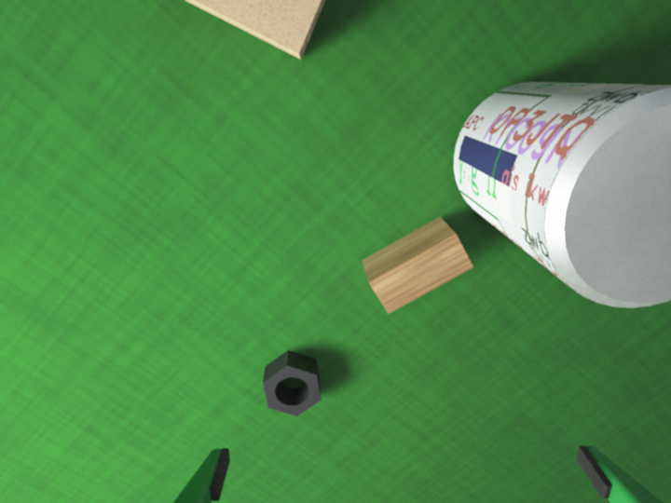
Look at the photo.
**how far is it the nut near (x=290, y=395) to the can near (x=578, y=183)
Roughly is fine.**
Approximately 21 cm.

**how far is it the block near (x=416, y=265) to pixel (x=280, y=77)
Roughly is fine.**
Approximately 12 cm.

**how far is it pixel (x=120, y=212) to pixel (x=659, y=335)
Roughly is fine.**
Approximately 33 cm.

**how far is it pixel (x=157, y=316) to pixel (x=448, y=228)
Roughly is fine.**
Approximately 17 cm.

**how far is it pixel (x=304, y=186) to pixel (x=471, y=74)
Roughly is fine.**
Approximately 10 cm.

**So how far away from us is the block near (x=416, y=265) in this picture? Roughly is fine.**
It's 24 cm away.

